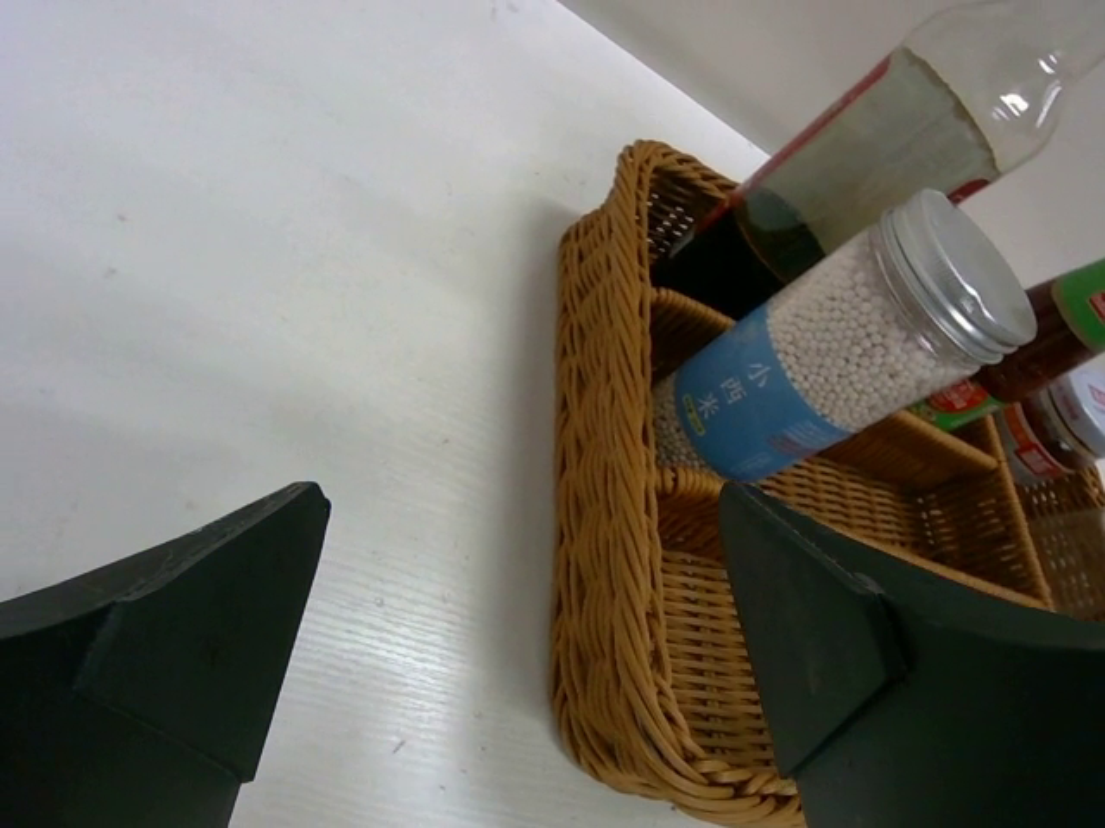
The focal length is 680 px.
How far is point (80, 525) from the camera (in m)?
0.192
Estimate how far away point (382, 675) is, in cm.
21.6
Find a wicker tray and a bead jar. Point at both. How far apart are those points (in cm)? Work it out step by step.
Wicker tray: at (653, 685), depth ≈ 19.1 cm
Bead jar: at (919, 302), depth ≈ 19.8 cm
Offset in the image plane ≈ 13.6 cm
Depth offset = 19.8 - 19.1 = 0.7 cm
Total distance = √(offset in the image plane² + depth offset²) = √(13.6² + 0.7²) = 13.6 cm
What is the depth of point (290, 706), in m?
0.200
